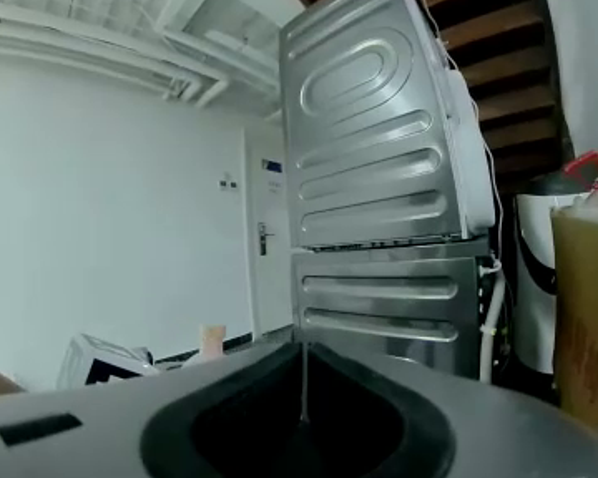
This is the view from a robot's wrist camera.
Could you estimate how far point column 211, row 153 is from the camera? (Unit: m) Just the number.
2.089

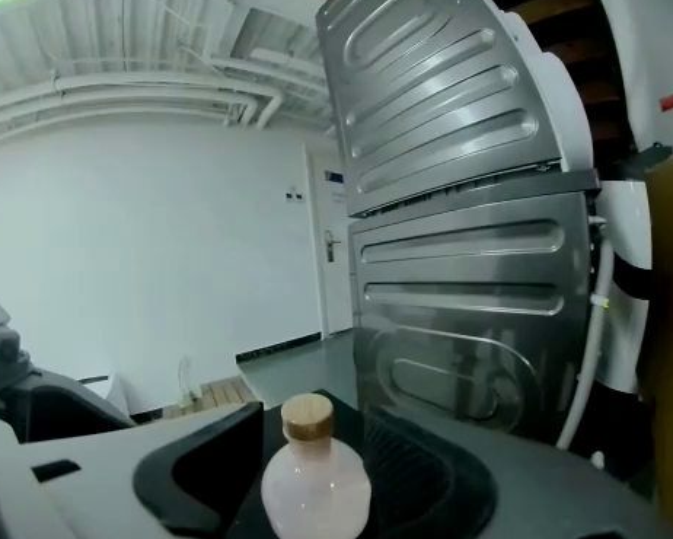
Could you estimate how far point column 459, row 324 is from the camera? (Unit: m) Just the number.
0.379

